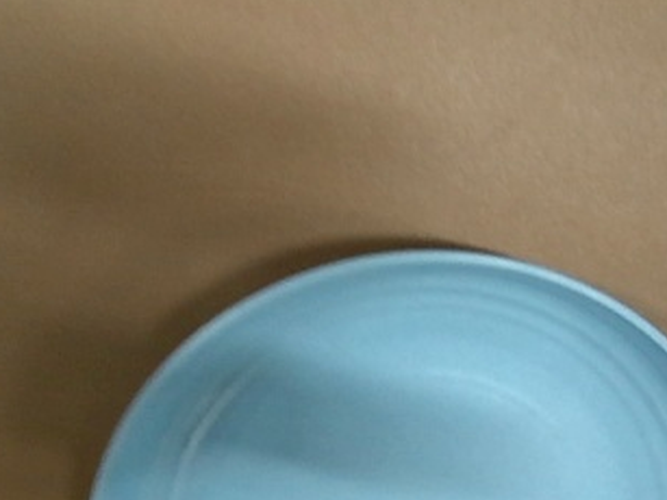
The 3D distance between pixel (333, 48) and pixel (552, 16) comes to 6cm.
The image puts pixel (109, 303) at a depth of 25cm.
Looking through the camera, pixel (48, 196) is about 24cm away.
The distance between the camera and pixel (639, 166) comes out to 24cm.
